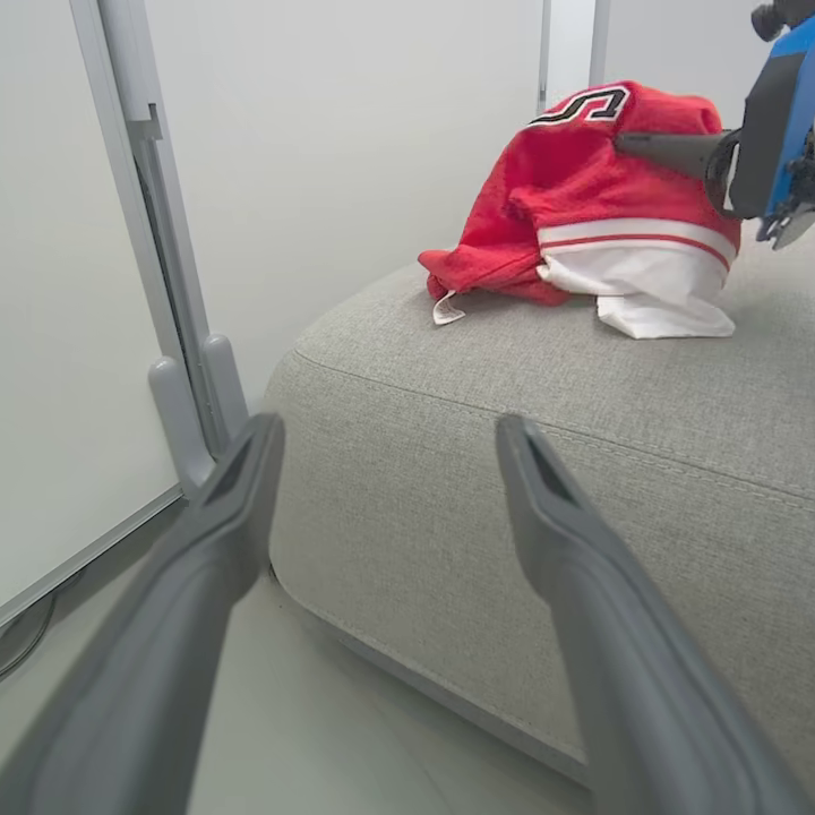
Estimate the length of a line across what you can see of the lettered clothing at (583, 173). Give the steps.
Real span ≈ 13.6 cm
Endpoints: (576, 293), (589, 86)
Span in pixels = √((589 - 576)² + (293 - 86)²) = 207 px
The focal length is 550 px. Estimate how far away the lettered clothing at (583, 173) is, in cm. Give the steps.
Distance from the camera = focal length × real span / span in pixels = 550 × 13.6 / 207 = 36.1 cm
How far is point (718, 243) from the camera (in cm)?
31.6
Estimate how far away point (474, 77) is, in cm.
106.6
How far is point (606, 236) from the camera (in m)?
0.339
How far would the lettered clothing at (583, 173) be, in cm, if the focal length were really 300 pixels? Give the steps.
Distance from the camera = focal length × real span / span in pixels = 300 × 13.6 / 207 = 19.7 cm
